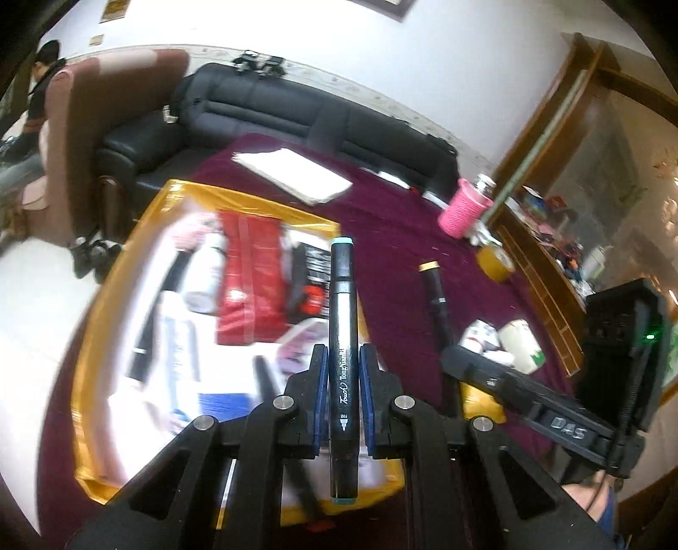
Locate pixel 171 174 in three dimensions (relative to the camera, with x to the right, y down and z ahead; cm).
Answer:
(-71.8, -47.8, 85.9)

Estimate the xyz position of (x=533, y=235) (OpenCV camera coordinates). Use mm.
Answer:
(1059, -285, 1120)

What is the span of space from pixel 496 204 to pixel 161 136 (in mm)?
2038

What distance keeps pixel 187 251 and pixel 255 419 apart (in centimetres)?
21.4

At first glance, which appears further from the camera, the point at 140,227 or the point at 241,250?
the point at 241,250

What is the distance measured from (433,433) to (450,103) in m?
1.932

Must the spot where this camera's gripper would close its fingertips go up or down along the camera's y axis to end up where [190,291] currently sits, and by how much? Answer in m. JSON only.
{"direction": "up", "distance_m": 0.031}

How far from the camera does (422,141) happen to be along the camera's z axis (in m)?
1.395

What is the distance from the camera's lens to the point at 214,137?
106.7 centimetres

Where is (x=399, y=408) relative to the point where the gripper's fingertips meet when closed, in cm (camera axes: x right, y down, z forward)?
(1.9, 0.4, -5.6)

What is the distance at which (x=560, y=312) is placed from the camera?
89.4 cm

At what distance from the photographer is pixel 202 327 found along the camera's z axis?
0.652ft

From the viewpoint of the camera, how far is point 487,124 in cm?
140.6

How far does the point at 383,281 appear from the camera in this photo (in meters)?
0.372

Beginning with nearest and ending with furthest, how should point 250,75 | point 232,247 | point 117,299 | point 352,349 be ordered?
point 352,349 < point 117,299 < point 232,247 < point 250,75

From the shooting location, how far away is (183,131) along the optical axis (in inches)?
39.10

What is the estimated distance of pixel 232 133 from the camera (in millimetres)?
1084

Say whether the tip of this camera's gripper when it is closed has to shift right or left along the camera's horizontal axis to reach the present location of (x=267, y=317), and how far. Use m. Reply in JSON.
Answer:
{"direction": "left", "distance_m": 0.063}

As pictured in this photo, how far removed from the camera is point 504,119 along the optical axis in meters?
1.355

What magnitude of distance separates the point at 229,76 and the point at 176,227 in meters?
1.379

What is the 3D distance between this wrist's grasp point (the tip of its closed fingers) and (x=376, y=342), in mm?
168

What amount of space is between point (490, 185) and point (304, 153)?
46.1 centimetres

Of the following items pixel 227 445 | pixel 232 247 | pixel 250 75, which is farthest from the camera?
pixel 250 75

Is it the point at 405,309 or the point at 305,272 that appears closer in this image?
the point at 305,272

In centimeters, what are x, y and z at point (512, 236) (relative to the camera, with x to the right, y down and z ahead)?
(100.1, -29.3, 125.8)

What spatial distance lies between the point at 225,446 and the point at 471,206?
651 millimetres

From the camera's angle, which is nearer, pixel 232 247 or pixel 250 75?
pixel 232 247
